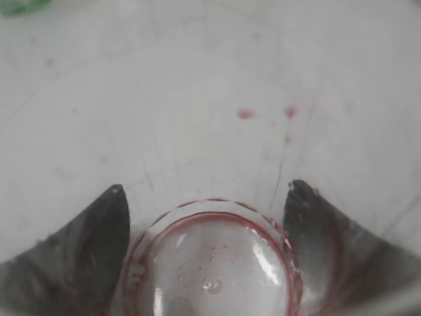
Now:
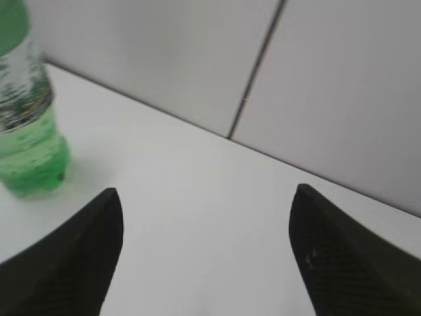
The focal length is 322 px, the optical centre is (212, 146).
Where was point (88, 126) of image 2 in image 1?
out of view
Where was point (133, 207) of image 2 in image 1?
out of view
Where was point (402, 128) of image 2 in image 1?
out of view
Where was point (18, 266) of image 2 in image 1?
on the gripper
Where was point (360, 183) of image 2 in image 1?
out of view
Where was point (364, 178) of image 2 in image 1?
out of view
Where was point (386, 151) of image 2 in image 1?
out of view
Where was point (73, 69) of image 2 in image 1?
out of view
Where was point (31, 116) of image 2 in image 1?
out of view
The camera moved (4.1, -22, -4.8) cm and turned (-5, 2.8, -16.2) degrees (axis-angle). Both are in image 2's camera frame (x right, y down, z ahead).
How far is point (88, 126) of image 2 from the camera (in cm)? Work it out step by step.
Match in image 1: out of view, so can't triangulate
Estimated depth ~ 31.9 cm
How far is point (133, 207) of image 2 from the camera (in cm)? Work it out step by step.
Match in image 1: out of view, so can't triangulate
Estimated depth ~ 28.1 cm
